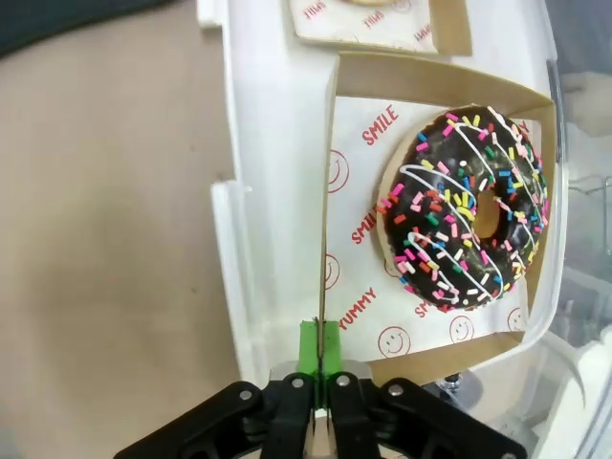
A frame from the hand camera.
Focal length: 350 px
<question>Range to the spot at (89,45), in metres? Number only.</question>
<answer>0.190</answer>
<question>In this picture, how far from the camera is the spot at (140,50), in metres? Number only.</question>
<answer>0.194</answer>
<question>Identify whichever of the spot at (71,144) and the spot at (127,357) lies farther from the camera.</question>
<answer>spot at (127,357)</answer>
<question>Distance between the spot at (147,173) and the spot at (89,45) please
[metres] Number only.</question>
<answer>0.111</answer>
<question>Tell me how far it is between the spot at (155,297) and the spot at (140,50). [metres] Number only.</question>
<answer>0.174</answer>
<question>What's the distance to the spot at (155,297) from the camera position, in metres? Number only.</question>
<answer>0.233</answer>
